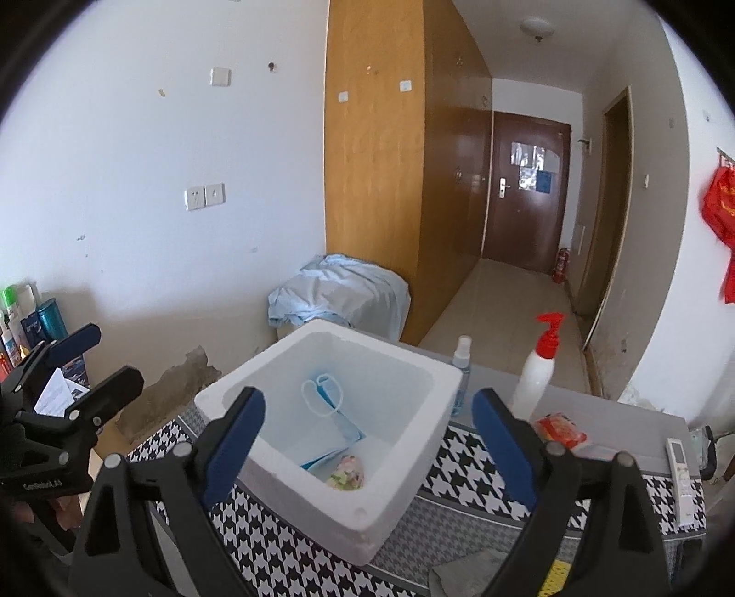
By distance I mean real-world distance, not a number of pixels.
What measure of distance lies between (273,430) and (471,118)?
2465mm

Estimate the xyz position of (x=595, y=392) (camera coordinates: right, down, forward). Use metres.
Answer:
(1.390, 0.487, 1.253)

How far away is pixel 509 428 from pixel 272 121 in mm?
1418

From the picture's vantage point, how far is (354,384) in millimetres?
309

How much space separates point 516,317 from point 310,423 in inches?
89.78

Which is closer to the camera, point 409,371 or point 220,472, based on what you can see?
point 220,472

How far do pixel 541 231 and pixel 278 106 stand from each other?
3.28 metres

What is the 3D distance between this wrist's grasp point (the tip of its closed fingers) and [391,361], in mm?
145

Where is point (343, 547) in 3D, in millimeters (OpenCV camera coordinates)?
(-20, 193, 171)

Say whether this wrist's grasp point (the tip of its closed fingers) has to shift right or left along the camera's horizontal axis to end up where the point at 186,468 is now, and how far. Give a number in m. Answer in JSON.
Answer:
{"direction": "left", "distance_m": 0.053}

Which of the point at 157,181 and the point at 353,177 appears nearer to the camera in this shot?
the point at 157,181

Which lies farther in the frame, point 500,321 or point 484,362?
point 500,321

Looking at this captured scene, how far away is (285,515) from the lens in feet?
0.71

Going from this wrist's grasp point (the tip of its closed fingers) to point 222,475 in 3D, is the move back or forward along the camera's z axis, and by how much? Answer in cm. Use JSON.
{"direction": "back", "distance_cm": 6.2}

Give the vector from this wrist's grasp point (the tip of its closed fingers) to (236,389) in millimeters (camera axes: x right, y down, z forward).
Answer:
(-117, 31, 96)

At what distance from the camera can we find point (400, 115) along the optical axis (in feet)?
3.62

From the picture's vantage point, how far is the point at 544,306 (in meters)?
2.36

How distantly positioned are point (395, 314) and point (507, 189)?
9.081 feet

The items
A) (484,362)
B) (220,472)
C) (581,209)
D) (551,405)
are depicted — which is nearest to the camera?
(220,472)

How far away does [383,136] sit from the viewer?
119.3 cm

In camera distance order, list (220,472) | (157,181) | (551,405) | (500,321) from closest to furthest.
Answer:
(220,472)
(551,405)
(157,181)
(500,321)

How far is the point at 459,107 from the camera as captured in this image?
145.3 centimetres

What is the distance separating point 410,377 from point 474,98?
2596 millimetres

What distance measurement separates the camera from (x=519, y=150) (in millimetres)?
2686

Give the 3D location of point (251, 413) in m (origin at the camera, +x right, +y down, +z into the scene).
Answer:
(-0.044, 0.038, 0.096)

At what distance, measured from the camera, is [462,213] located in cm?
208.4

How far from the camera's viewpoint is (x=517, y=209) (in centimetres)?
303.8
